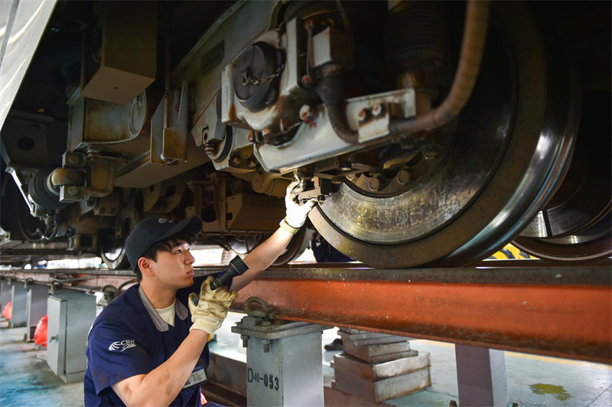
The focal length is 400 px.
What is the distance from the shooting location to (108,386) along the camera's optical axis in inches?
55.5

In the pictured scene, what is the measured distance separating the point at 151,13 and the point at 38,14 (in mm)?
469

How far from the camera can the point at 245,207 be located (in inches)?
119

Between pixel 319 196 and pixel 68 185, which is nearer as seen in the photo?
pixel 319 196

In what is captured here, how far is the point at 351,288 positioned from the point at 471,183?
53cm

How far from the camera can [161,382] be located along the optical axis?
53.5 inches

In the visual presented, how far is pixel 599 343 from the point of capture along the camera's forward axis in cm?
85

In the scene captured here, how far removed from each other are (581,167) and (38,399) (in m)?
5.02

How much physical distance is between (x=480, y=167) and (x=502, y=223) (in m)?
0.18

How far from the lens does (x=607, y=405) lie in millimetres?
3418

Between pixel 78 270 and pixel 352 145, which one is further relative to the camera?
pixel 78 270

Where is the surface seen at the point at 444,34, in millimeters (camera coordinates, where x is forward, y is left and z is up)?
(1110, -385, 468)

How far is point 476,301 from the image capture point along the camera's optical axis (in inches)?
41.9

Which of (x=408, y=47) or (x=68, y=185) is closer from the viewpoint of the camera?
(x=408, y=47)

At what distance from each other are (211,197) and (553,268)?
9.43ft

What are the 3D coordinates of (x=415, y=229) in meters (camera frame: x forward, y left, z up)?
(1.38, -0.38, -0.09)

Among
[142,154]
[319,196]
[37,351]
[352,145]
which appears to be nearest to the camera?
[352,145]

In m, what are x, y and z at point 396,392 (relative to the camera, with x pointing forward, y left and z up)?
(3.59, -0.81, -1.70)

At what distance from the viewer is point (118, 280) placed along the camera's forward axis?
11.5ft

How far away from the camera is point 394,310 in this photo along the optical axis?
126 centimetres

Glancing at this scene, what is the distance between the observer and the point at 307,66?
42.3 inches

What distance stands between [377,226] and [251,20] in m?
0.88

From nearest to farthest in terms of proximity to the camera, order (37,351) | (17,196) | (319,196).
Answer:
(319,196) → (17,196) → (37,351)
